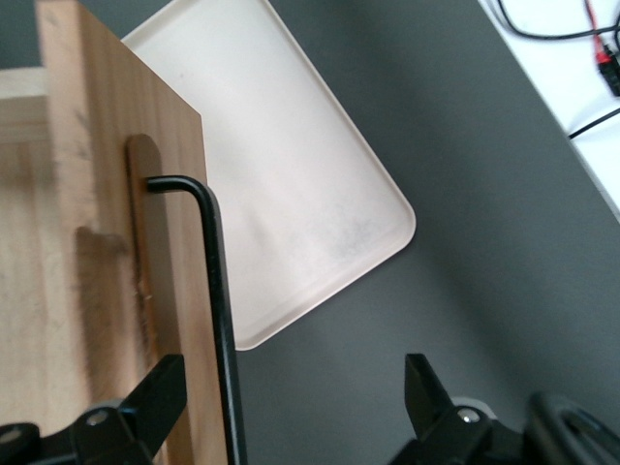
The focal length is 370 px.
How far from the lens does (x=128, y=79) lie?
17.1cm

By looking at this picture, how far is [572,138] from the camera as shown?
41.4cm

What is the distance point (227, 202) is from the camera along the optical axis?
439 millimetres

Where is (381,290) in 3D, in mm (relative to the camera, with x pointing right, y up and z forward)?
(77, -66, 432)

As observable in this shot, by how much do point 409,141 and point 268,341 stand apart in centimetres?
28.4

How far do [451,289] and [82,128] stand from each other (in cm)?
39.2

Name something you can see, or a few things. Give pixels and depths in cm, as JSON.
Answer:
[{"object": "handle", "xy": [220, 310], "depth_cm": 17.2}]

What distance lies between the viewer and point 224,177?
438mm

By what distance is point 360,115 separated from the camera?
1.398 feet

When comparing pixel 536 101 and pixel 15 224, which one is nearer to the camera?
pixel 15 224

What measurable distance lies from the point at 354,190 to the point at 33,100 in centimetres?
30.7

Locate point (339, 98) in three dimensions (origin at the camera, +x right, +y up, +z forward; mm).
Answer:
(28, 154, 427)

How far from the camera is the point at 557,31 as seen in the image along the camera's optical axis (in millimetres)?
411

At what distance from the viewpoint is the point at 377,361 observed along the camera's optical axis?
17.15 inches

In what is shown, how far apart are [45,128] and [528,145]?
44.7cm

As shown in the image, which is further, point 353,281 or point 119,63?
point 353,281

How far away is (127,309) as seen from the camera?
15.5 centimetres
